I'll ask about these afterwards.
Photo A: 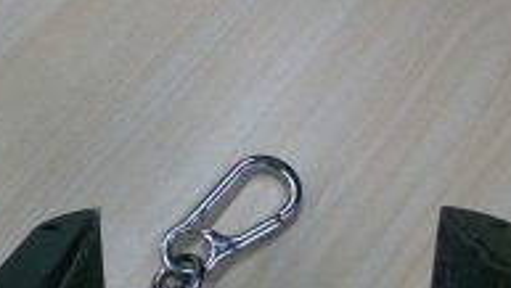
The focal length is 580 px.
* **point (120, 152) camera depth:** 17.0 cm
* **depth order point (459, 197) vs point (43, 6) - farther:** Point (43, 6)
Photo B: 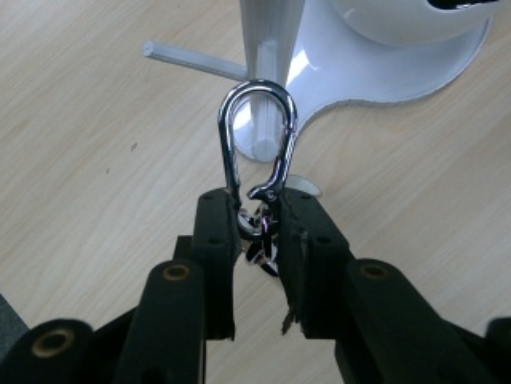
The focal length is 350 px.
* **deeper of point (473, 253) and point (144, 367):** Point (473, 253)
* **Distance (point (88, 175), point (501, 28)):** 38.5 cm
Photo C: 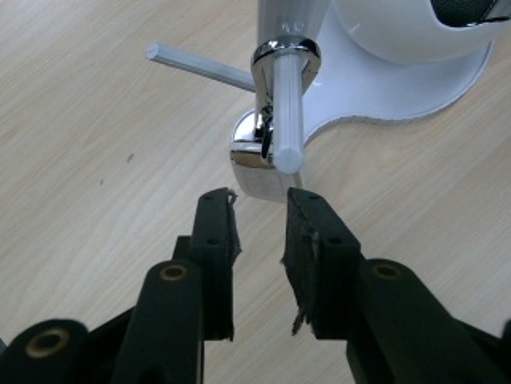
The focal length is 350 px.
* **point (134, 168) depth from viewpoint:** 29.7 cm
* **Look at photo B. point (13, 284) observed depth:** 30.6 cm
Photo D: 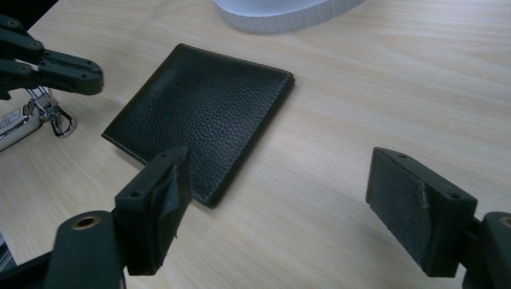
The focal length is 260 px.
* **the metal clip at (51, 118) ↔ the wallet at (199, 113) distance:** 19.2 cm
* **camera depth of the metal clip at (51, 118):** 27.0 cm
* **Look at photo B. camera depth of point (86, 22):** 31.5 cm
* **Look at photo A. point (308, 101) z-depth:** 18.1 cm
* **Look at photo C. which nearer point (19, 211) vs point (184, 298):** Point (184, 298)
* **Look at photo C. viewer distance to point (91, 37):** 30.7 cm
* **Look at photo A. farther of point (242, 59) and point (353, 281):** Point (242, 59)
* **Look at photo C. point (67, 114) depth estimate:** 30.1 cm
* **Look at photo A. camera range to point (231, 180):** 16.5 cm
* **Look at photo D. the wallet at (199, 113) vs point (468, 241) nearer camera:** Point (468, 241)
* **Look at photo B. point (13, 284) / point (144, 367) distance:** 34.0 cm
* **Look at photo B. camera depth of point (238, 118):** 29.9 cm
